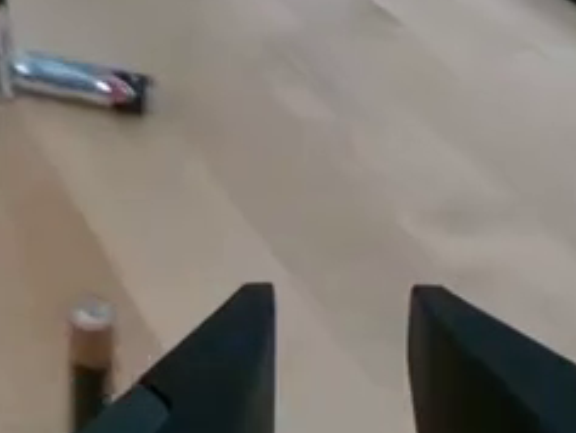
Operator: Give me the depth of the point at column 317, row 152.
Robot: ~28.9cm
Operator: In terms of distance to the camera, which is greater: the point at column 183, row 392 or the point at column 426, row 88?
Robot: the point at column 426, row 88
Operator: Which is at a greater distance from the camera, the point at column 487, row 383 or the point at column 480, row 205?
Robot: the point at column 480, row 205
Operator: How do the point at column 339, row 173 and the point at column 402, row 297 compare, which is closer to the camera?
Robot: the point at column 402, row 297
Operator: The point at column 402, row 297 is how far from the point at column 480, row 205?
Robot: ~5.9cm
